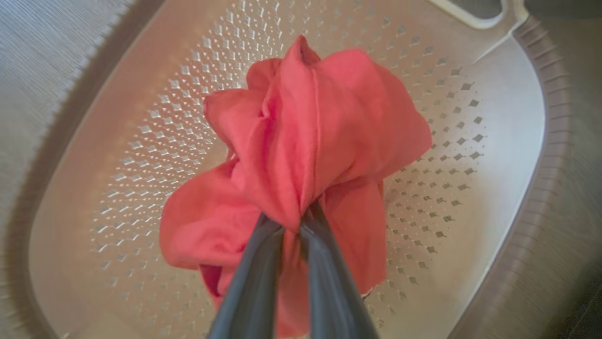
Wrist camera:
Tell me the distance from the viewpoint to the surface at (49,13). About 25.6 cm.
Tell me the distance between the surface at (49,13) and the surface at (58,17). About 1.8 cm.
At what distance from the camera does the surface at (58,17) appear? About 25.3 cm.
